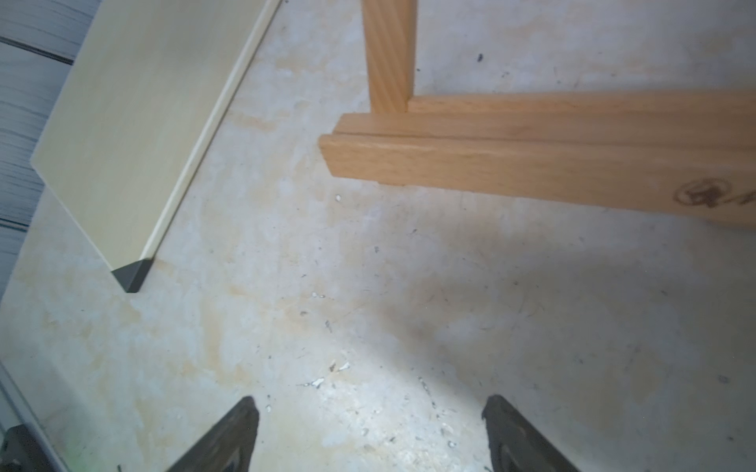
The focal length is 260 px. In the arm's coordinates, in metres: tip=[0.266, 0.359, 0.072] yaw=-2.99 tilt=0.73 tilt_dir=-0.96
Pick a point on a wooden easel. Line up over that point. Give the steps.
Wooden easel: at (649, 151)
Spot straight below the gripper: (412, 367)
Offset right in the picture ≈ 0.091 m
Offset up in the picture ≈ 0.078 m
Picture right, in the arm's axes = (cos(yaw), sin(yaw)) = (cos(-2.99), sin(-2.99)) = (-0.989, -0.151)
Picture up, in the arm's axes = (-sin(yaw), cos(yaw)) = (0.151, -0.989)
Move = offset right × picture right + offset up × picture up = 0.091 × (-0.989, -0.151) + 0.078 × (0.151, -0.989) = (-0.078, -0.091) m
New position = tip + move = (0.266, 0.359) + (-0.078, -0.091) = (0.188, 0.268) m
Length of the move = √((-0.078)² + (-0.091)²) = 0.120 m
Lined up before the move (within 0.02 m)? 0.120 ≥ 0.02, so no
